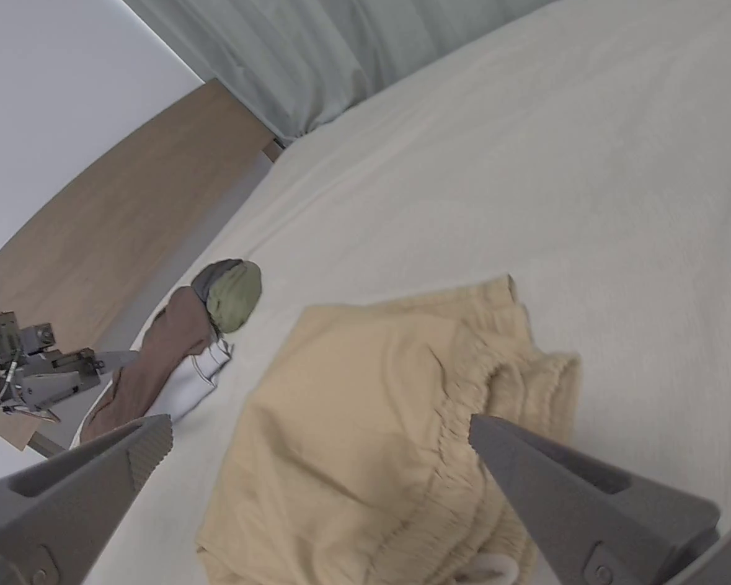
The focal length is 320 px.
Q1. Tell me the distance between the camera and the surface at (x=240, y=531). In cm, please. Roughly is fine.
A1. 18 cm.

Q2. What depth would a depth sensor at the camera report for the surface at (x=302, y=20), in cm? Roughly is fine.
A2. 89 cm.

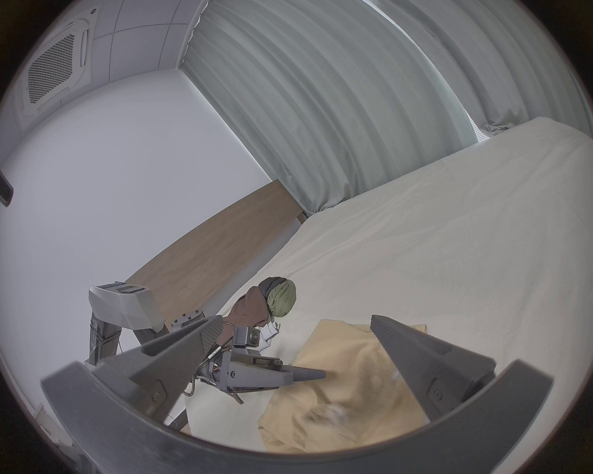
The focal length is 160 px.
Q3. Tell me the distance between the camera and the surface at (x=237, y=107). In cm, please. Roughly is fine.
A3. 116 cm.

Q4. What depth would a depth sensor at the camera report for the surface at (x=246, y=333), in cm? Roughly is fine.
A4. 21 cm.

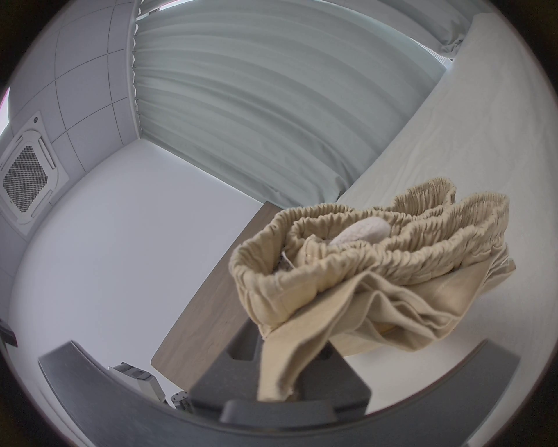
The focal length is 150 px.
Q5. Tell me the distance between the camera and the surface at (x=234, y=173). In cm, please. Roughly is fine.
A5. 129 cm.

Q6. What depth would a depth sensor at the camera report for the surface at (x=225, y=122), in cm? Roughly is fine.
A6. 98 cm.

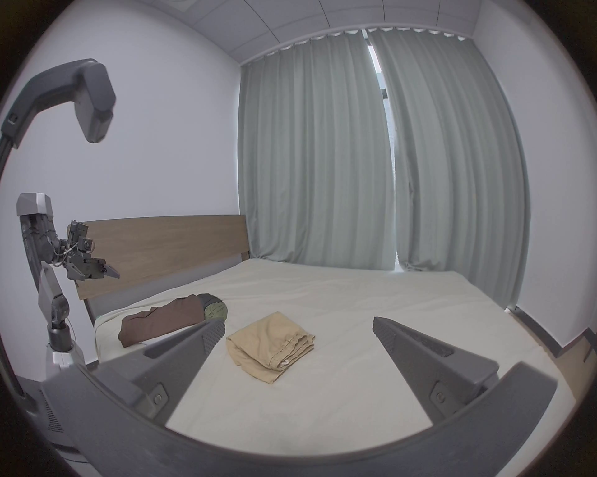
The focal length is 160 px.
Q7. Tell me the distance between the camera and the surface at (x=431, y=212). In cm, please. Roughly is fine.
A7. 101 cm.

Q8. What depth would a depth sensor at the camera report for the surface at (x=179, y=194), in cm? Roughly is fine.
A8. 104 cm.

